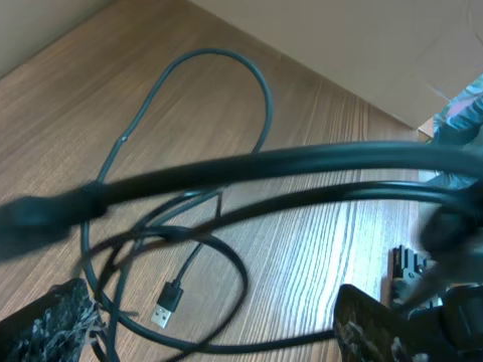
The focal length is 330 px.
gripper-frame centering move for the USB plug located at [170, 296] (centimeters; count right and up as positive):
-6, -25
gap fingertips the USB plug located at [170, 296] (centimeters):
36
